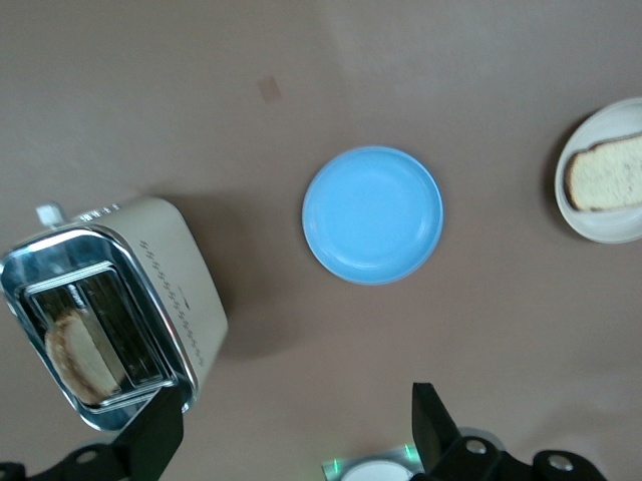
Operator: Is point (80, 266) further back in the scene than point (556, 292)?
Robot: No.
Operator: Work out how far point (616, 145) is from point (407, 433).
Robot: 563 mm.
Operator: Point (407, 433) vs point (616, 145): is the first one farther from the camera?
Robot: Yes.
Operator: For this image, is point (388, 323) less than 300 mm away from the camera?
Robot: No.
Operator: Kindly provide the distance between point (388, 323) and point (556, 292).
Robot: 271 mm.
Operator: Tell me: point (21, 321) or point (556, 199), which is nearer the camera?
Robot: Point (21, 321).
